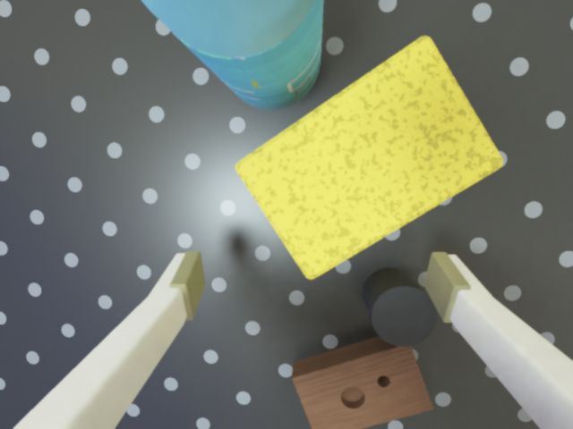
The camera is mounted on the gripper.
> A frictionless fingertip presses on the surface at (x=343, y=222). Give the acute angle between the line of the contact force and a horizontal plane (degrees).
90°
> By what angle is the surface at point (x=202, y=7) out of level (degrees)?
65°
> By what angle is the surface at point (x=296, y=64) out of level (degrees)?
90°
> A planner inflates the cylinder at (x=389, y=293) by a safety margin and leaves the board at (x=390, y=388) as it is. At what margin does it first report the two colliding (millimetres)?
7 millimeters
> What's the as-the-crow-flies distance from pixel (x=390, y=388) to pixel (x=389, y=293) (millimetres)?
59 millimeters
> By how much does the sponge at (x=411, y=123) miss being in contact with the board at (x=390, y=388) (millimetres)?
55 millimeters
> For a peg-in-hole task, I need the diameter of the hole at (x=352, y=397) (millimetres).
13 millimeters
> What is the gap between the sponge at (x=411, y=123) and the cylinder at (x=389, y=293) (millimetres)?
24 millimeters
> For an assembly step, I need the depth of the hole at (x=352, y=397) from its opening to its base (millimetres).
6 millimeters
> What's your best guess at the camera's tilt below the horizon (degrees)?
81°
